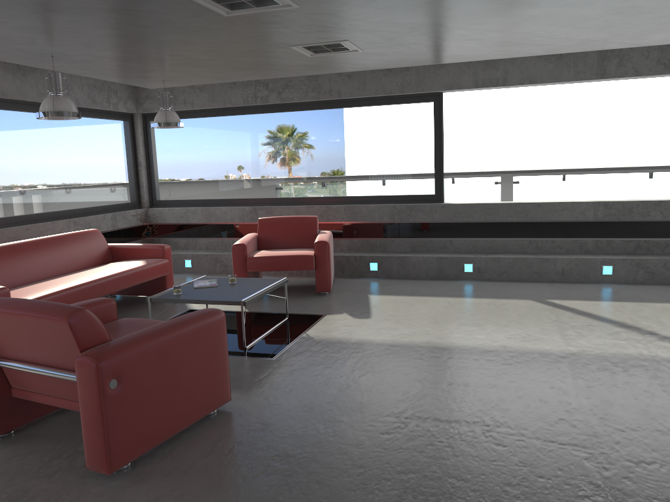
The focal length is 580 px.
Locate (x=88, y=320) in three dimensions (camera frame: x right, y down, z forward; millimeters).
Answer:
(-1281, 361, 3010)

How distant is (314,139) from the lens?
8487 millimetres

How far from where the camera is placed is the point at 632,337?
495 cm

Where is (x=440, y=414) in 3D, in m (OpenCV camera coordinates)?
(0.65, 1.02, 3.60)

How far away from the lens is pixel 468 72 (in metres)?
7.55

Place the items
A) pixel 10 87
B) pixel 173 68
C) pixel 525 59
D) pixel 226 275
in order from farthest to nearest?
pixel 226 275, pixel 525 59, pixel 10 87, pixel 173 68

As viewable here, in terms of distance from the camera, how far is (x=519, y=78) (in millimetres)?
7378

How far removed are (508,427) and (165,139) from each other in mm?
7435

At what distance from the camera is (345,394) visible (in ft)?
13.0

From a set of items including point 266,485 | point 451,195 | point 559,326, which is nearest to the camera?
point 266,485

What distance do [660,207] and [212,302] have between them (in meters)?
5.57

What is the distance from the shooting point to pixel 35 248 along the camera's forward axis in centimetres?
612

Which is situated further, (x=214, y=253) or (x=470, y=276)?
(x=214, y=253)

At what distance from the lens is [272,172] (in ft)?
28.7

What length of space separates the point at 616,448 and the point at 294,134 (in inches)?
255

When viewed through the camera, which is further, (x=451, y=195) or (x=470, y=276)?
(x=451, y=195)

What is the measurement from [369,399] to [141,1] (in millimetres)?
2985

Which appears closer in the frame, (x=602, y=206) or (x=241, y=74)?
(x=241, y=74)

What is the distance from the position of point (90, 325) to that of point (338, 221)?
5.58 meters

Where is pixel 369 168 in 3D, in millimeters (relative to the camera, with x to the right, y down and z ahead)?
(492, -1177, 8317)

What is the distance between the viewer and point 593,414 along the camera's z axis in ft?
11.5

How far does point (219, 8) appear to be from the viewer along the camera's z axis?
398 centimetres

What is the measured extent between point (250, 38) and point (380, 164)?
3649 mm
